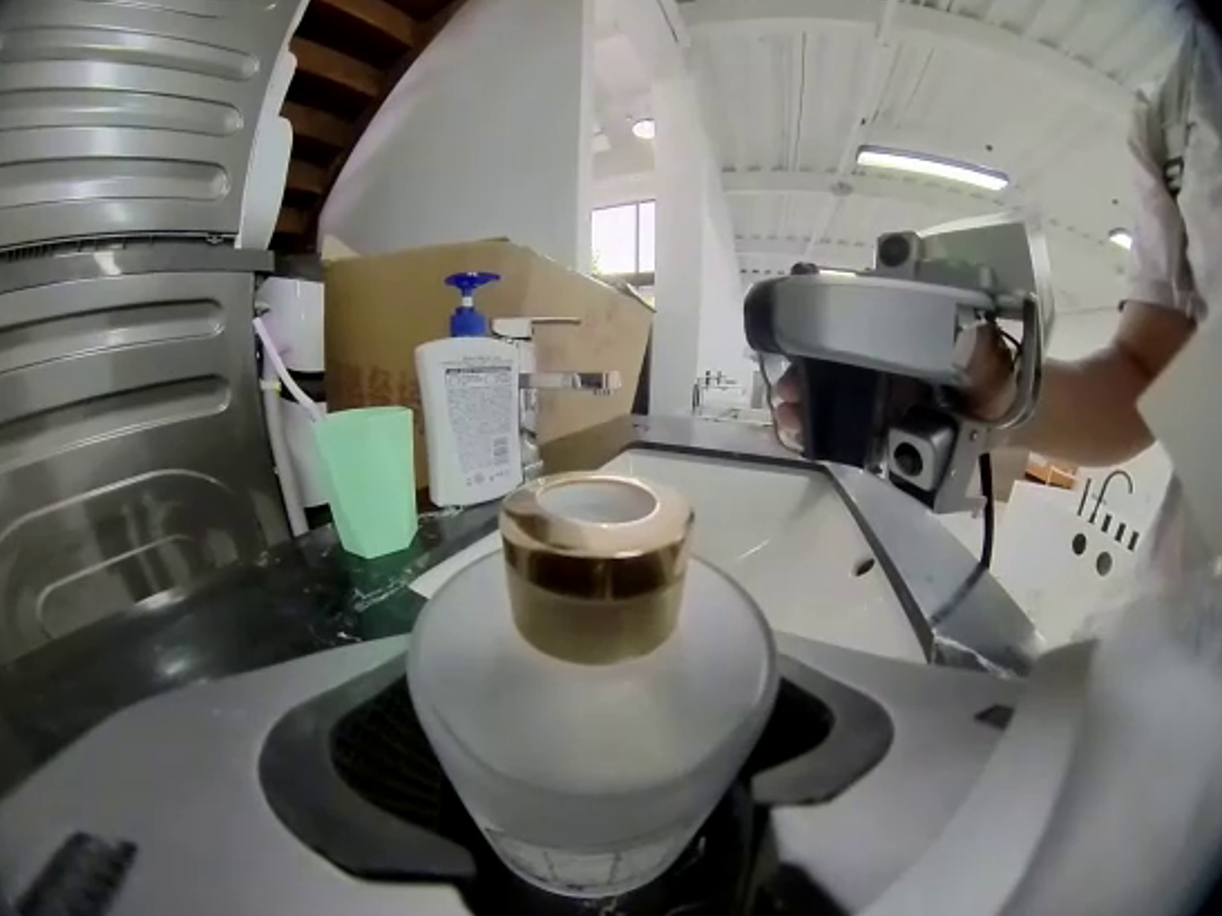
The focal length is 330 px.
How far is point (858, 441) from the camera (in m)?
0.147
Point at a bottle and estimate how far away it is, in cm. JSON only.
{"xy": [465, 371], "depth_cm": 26.4}
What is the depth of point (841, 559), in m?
0.224
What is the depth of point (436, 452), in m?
0.272
